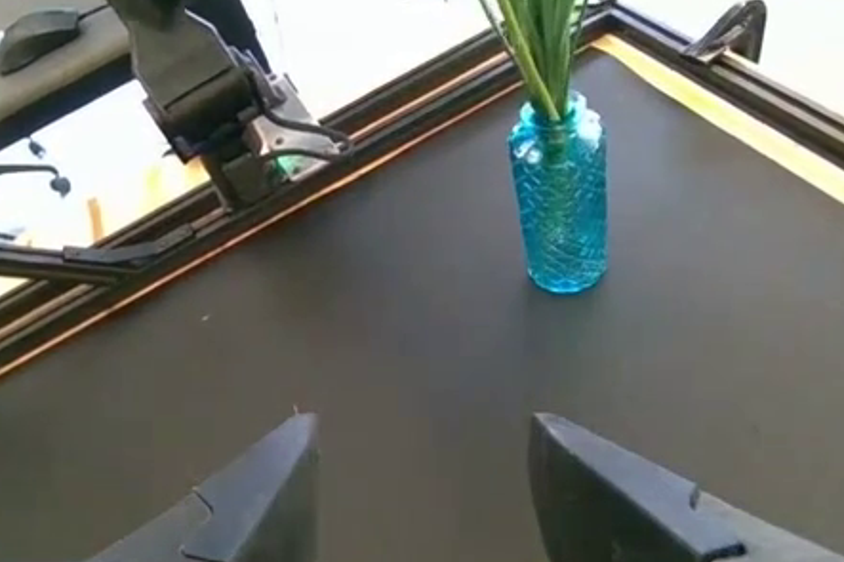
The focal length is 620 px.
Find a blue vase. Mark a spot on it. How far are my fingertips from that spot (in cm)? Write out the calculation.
Where the fingertips would meet: pixel (439, 439), depth ≈ 10.9 cm
Blue vase: pixel (555, 145), depth ≈ 34.1 cm
Ahead = object depth - fingertip depth = 34.1 - 10.9 = 23.2 cm
Right of the fingertips ≈ 8.6 cm
Down from the fingertips ≈ -12.2 cm
Total distance = sqrt(ahead^2 + right^2 + down^2) = sqrt(23.2^2 + 8.6^2 + (-12.2)^2) = 27.6 cm
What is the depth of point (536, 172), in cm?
35.4
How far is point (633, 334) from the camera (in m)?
0.390
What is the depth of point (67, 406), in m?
0.501
